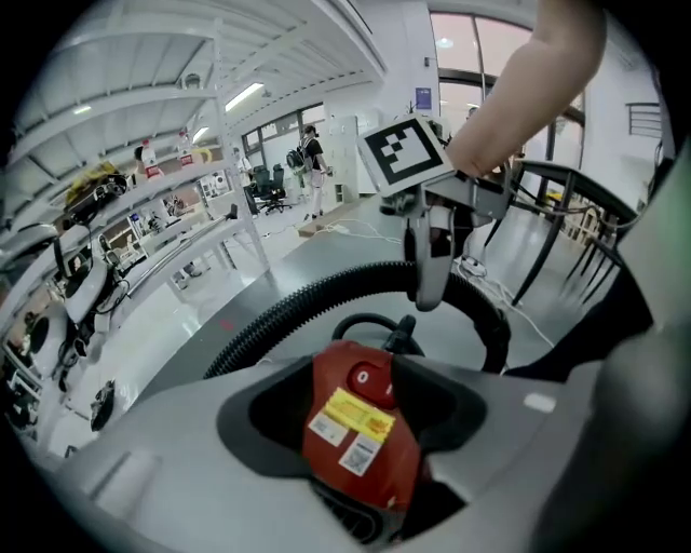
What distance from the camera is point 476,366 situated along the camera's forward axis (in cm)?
48.2

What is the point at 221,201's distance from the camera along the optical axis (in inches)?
87.85

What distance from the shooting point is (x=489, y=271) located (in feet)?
2.923

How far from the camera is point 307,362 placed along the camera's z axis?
81mm

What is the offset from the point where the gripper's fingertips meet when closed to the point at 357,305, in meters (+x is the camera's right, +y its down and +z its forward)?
(0.026, 0.090, 0.679)

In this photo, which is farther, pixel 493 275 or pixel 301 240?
pixel 301 240

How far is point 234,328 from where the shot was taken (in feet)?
2.261

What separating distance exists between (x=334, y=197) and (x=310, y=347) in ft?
11.335

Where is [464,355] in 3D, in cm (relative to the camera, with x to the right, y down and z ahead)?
(44.6, 31.4, 52.6)

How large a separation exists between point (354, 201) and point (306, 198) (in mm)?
1653

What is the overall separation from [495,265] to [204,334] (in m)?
1.854

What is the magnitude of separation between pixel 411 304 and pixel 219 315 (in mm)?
1037

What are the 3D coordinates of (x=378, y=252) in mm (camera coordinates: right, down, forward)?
(198, -172, 1158)

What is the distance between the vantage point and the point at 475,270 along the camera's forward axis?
33.78 inches

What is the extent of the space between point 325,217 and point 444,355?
7.284ft

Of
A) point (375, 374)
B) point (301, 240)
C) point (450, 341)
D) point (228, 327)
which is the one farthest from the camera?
point (301, 240)

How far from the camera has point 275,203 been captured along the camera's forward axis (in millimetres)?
3672

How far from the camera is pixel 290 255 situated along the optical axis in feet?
3.949

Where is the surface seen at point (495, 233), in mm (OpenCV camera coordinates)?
(1508, -443, 1352)

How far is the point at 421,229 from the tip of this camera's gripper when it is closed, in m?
0.111

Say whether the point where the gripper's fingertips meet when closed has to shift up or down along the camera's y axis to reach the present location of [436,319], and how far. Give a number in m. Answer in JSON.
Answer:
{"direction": "down", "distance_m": 0.144}

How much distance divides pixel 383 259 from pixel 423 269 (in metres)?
0.961

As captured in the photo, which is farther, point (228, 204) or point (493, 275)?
point (228, 204)

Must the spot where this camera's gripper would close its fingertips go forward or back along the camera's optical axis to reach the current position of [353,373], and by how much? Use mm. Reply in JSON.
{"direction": "forward", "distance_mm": 38}

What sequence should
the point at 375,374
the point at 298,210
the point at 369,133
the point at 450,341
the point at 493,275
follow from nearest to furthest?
the point at 369,133, the point at 375,374, the point at 450,341, the point at 493,275, the point at 298,210

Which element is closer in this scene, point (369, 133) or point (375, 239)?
point (369, 133)

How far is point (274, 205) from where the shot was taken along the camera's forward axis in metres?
3.650
